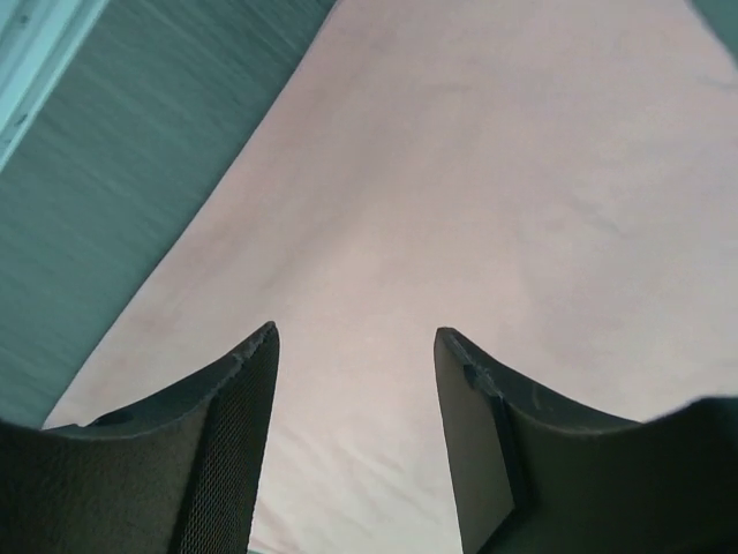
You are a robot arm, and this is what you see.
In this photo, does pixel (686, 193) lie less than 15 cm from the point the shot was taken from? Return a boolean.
false

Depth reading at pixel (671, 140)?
roughly 27 cm

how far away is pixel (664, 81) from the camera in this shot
roughly 25 cm

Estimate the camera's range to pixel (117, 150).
roughly 25 cm

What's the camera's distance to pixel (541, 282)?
roughly 29 cm

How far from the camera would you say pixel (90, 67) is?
roughly 23 cm

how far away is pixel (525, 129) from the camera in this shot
roughly 26 cm

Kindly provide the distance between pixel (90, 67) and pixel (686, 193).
roughly 35 cm

